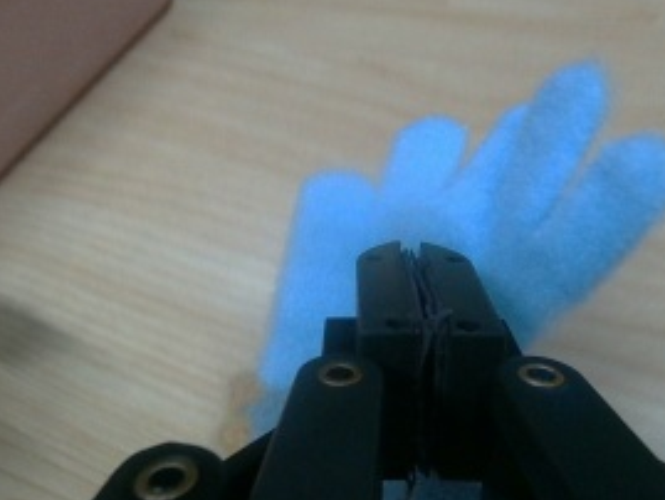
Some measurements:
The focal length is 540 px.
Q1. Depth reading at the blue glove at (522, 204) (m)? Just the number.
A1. 0.191

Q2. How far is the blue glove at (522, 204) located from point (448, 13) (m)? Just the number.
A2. 0.128

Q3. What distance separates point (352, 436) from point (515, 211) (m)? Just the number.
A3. 0.147

